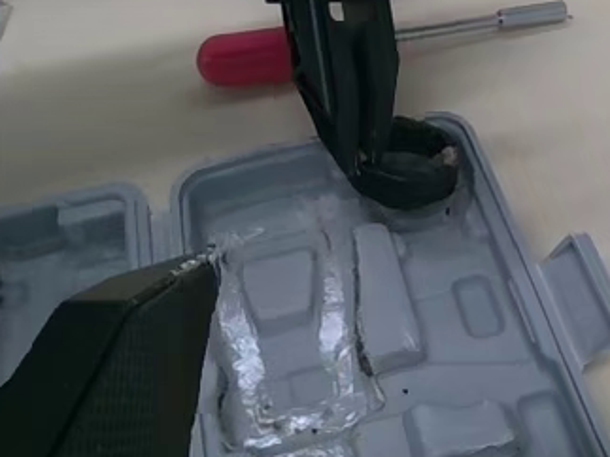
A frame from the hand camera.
camera range to the spot at (238, 203) = 31.4 cm
sensor-to-spot at (306, 410) distance = 26.0 cm
nearer to lens (the spot at (112, 378) / the spot at (563, 191)) = the spot at (112, 378)
measured depth of the spot at (406, 144) = 29.0 cm
range to the spot at (203, 114) = 35.6 cm
estimated 3D distance, the spot at (406, 144) to the spot at (563, 191) = 7.6 cm
depth to the spot at (423, 167) = 28.3 cm
straight-line distance the spot at (238, 203) to the spot at (112, 378) = 24.5 cm
